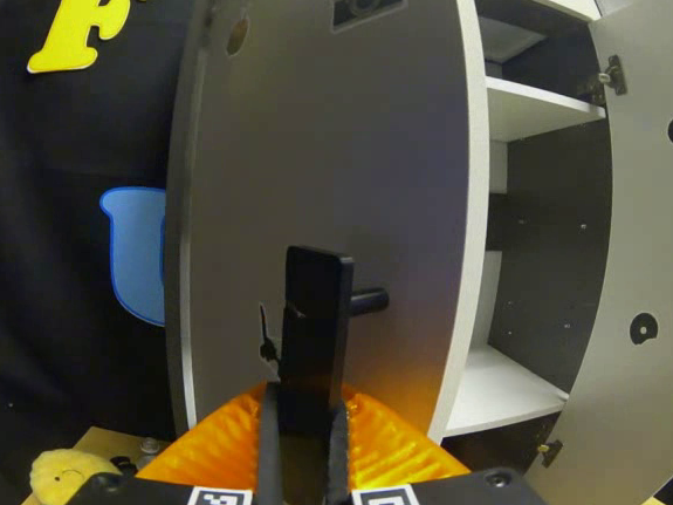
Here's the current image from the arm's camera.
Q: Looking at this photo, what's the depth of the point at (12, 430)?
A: 546 millimeters
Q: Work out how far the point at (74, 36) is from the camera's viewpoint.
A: 454 millimeters
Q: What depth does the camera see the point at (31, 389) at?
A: 549 millimeters
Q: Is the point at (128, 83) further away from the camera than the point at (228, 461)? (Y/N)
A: Y
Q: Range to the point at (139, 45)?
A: 490 millimeters
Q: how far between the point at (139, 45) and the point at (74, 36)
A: 152 millimeters
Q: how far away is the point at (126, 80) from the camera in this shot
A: 499 millimeters
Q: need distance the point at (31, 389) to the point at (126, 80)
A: 743 millimeters
